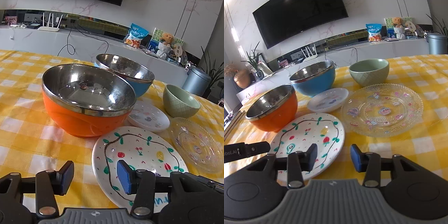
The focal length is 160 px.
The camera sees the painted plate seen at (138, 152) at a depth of 0.7 ft.
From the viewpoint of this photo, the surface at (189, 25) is 4.8 ft away.
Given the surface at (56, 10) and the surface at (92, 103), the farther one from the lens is the surface at (56, 10).
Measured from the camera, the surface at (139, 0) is 4.3 ft away.
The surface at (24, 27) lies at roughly 3.9 ft from the camera.
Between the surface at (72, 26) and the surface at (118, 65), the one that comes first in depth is the surface at (118, 65).
